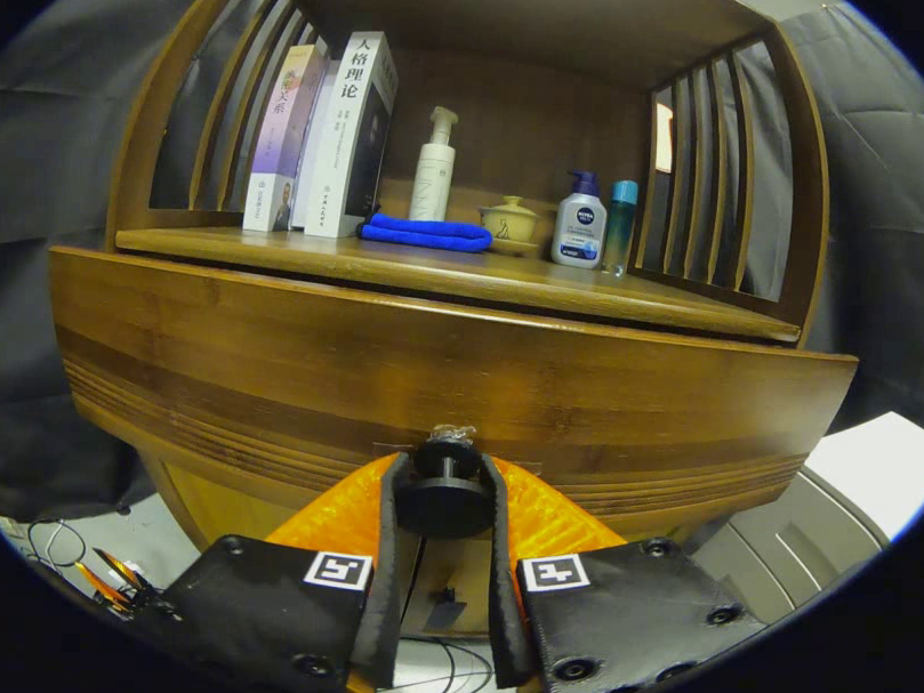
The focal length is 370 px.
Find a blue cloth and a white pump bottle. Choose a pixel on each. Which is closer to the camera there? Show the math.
Blue cloth: pixel (427, 234), depth ≈ 36.4 cm
White pump bottle: pixel (438, 154), depth ≈ 40.1 cm
Compare the depths: 36.4 < 40.1
Closer: blue cloth
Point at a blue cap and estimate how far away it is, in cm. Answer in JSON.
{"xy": [585, 185], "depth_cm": 41.7}
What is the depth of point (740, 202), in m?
0.27
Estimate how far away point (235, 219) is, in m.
0.35
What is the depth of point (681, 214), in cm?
39.6
